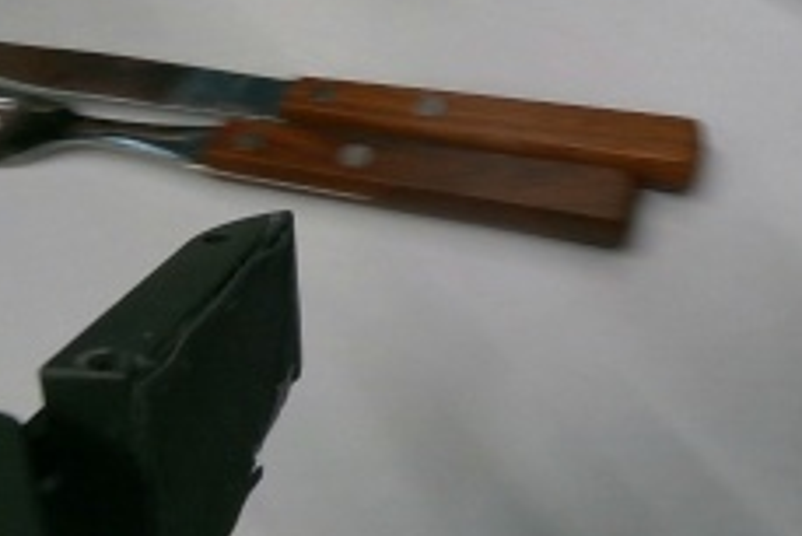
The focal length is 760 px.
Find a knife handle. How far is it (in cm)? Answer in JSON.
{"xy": [635, 141], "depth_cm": 16.3}
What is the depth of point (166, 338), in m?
0.066
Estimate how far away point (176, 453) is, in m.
0.065
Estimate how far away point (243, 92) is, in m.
0.185
